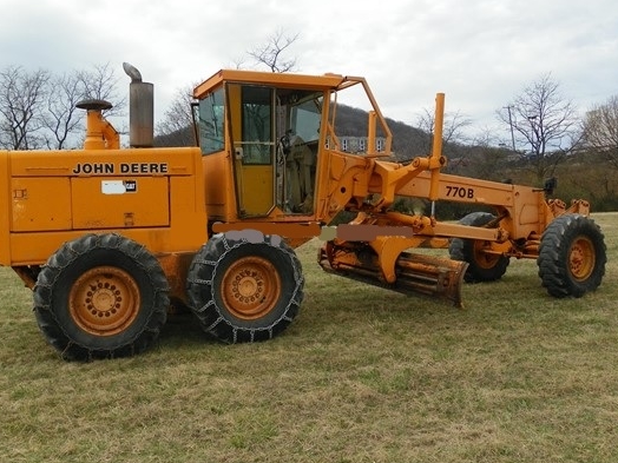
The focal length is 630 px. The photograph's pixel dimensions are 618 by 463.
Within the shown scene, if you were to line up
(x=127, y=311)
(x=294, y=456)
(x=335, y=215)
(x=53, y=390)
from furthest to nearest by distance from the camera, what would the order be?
(x=335, y=215)
(x=127, y=311)
(x=53, y=390)
(x=294, y=456)

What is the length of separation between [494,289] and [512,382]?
4.29m

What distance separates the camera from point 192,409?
4284 mm

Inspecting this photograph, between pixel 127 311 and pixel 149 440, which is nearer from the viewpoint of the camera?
pixel 149 440

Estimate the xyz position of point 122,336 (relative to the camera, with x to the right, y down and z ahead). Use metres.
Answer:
(-1.67, 0.94, 5.55)

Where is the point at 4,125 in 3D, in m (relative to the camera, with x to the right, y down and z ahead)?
(-16.81, -5.85, 34.07)

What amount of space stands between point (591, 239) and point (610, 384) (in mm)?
4108

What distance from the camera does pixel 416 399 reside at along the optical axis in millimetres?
4429

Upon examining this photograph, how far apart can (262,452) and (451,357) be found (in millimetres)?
2408

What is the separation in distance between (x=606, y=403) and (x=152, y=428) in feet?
10.00

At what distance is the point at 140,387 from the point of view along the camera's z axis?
4748 millimetres

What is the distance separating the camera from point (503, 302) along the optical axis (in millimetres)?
7918

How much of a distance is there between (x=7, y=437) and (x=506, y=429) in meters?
3.10

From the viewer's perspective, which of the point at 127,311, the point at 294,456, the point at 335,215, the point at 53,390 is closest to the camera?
the point at 294,456

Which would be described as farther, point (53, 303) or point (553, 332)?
point (553, 332)

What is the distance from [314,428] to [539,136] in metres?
39.1

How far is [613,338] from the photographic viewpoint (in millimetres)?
6011

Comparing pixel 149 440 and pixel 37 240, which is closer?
pixel 149 440

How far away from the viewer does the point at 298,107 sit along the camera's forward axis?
6868 mm

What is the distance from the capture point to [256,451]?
3.62 metres

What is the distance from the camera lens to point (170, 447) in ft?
12.1

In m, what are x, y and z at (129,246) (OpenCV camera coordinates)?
(-1.60, 0.14, 5.53)

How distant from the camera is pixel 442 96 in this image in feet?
23.9
